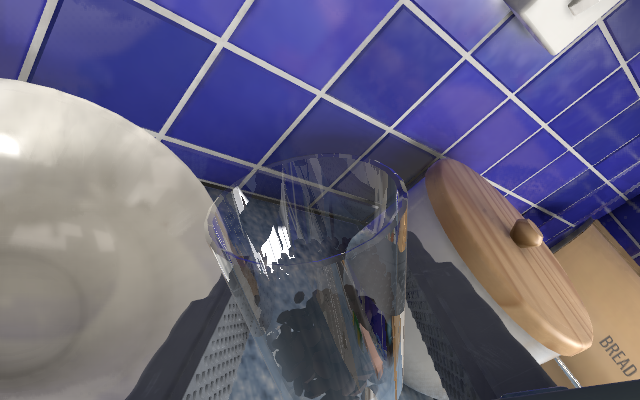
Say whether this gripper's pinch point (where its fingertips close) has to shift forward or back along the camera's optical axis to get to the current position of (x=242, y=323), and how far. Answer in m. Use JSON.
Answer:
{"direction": "back", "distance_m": 0.038}

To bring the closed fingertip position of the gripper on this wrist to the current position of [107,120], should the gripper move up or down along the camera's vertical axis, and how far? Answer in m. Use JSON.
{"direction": "up", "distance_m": 0.084}

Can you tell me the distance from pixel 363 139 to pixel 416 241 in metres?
0.30

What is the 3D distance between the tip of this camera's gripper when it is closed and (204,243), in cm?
10.4

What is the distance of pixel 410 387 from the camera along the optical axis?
45.3 cm

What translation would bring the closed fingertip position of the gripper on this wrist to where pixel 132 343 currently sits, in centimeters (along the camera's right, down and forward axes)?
(-11.4, 5.3, 4.7)

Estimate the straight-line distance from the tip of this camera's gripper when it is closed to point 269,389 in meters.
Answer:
0.18

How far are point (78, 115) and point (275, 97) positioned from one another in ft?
0.55

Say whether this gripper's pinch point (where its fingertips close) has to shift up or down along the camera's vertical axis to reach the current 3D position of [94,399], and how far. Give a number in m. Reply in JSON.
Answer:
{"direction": "down", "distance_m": 0.059}

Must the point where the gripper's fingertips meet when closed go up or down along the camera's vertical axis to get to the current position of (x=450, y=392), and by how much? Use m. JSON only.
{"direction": "down", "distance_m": 0.020}

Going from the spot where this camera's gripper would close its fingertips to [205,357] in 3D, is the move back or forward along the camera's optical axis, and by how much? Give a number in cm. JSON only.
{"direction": "back", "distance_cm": 8.3}

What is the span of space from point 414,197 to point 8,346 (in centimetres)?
35.6

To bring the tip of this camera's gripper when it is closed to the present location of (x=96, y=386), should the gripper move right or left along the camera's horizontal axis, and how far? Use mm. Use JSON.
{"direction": "left", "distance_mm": 120}

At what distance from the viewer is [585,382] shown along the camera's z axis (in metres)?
0.64

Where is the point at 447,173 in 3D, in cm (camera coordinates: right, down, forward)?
(13.4, -2.8, 44.5)

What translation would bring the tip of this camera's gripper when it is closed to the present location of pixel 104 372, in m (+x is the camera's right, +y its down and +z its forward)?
(-0.121, 0.063, 0.029)

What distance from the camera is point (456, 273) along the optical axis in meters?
0.14

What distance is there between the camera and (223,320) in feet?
0.48

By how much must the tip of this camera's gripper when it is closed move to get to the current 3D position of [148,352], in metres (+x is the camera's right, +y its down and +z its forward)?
(-0.099, 0.053, 0.032)

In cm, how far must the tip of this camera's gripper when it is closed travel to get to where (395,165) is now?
34.4
